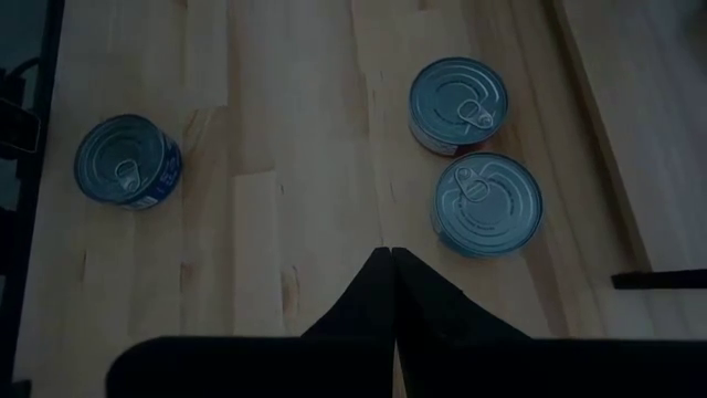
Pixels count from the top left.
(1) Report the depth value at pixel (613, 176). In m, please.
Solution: About 0.278 m.
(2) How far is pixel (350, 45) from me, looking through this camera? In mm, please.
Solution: The depth is 373 mm.
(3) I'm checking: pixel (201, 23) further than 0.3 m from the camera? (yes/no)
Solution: Yes.
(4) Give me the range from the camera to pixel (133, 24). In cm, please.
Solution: Maybe 40.3 cm.
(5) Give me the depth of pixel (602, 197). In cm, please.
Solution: The depth is 31.2 cm.
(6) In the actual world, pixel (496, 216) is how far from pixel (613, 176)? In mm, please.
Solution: Somewhere around 96 mm.
